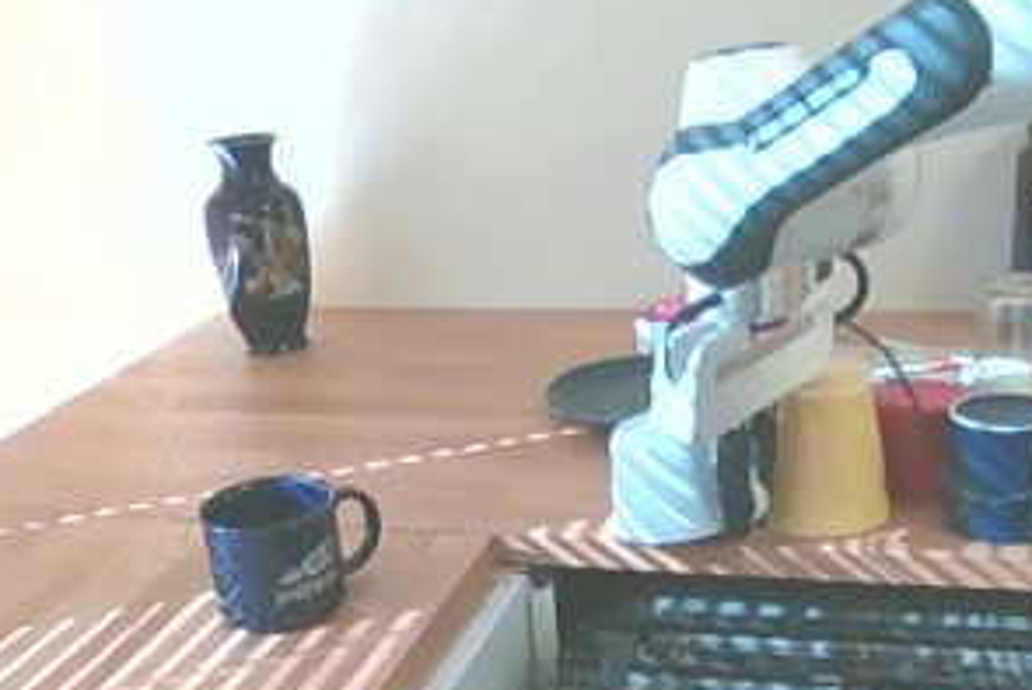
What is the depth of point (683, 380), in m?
0.936
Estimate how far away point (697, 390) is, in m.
0.940
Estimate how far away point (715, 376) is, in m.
0.957
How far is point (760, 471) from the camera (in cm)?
105.1
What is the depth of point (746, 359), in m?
0.985
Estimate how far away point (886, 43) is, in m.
0.697
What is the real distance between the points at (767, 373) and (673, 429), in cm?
10.3
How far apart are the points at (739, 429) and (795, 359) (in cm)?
7.6
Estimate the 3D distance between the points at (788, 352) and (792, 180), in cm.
27.9
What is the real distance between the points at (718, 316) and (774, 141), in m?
0.215
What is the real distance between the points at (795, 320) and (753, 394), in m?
0.075
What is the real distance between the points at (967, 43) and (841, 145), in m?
0.085
